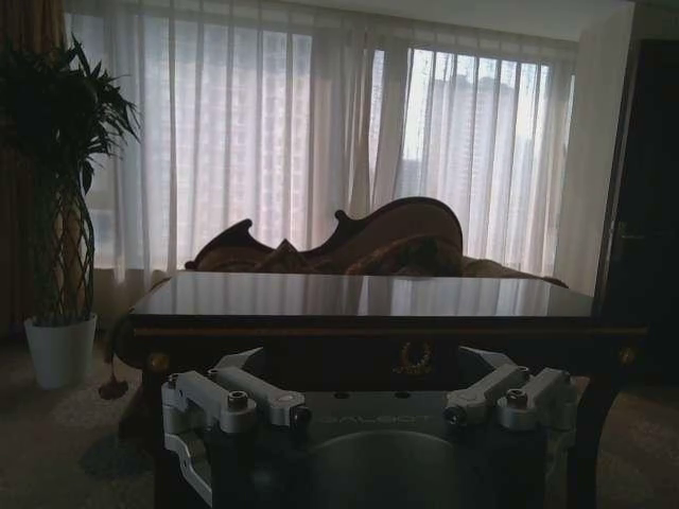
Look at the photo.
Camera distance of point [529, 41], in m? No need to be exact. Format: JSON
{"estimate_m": 3.29}

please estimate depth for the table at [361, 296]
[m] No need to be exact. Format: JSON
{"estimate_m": 1.05}

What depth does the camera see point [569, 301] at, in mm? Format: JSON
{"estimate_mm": 1118}

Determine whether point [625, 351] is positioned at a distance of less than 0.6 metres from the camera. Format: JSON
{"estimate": false}

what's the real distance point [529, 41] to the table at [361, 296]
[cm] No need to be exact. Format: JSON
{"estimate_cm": 323}

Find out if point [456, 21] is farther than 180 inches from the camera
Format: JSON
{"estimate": false}

